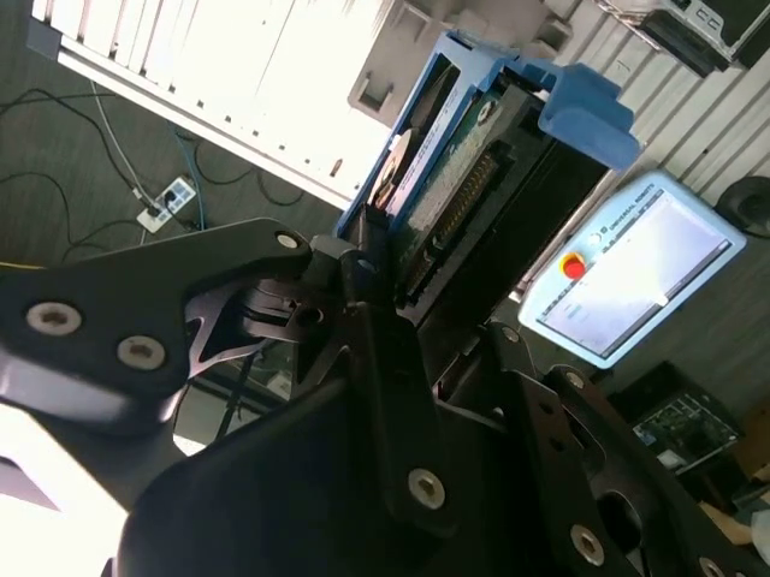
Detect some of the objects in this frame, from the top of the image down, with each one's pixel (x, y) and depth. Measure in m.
black electronic device: [706, 36], 0.441 m
white power strip: [179, 192], 1.564 m
white power strip: [280, 384], 1.984 m
black electronic device: [683, 424], 1.980 m

